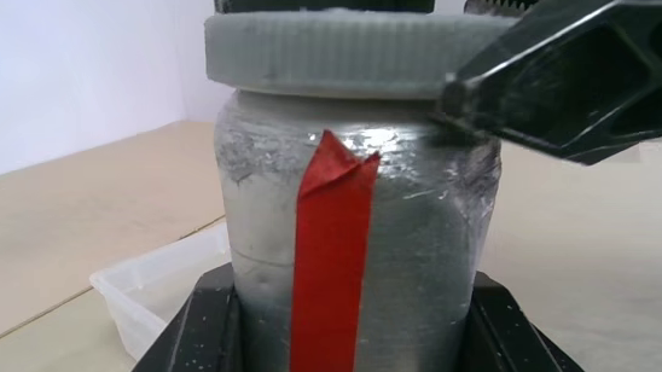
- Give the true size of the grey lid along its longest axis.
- approximately 3.5 cm
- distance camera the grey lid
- approximately 5.7 cm
